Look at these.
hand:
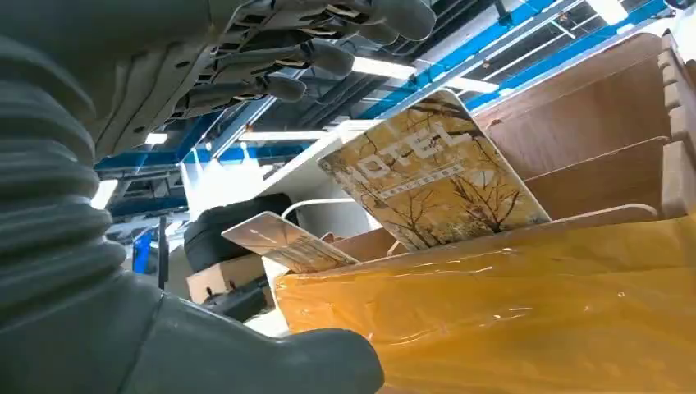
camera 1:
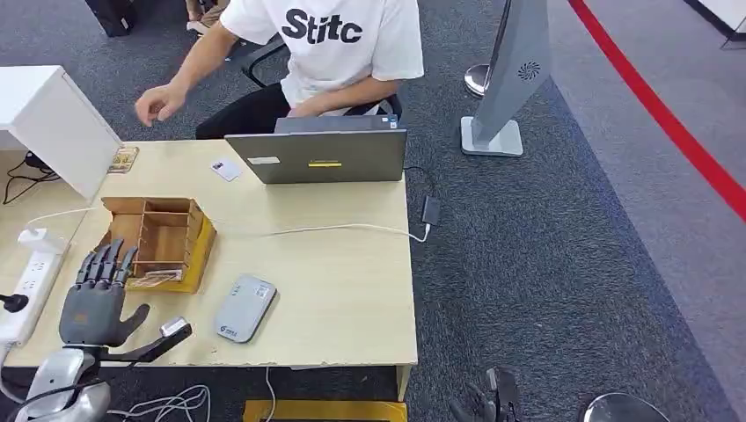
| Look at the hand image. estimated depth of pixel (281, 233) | 0.149 m |
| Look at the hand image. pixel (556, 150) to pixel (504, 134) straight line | 0.031 m |
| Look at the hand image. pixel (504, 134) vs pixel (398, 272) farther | pixel (504, 134) |
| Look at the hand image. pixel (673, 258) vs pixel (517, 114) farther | pixel (517, 114) |
